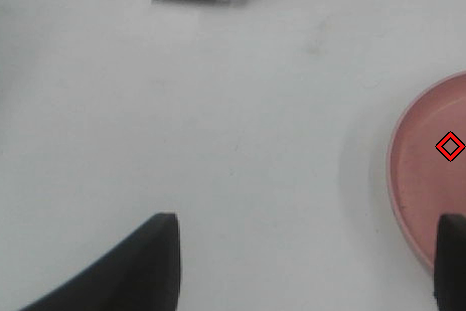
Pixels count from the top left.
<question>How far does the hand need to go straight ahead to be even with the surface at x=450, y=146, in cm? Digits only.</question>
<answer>26.4</answer>
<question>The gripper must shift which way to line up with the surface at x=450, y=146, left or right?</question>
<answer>right</answer>
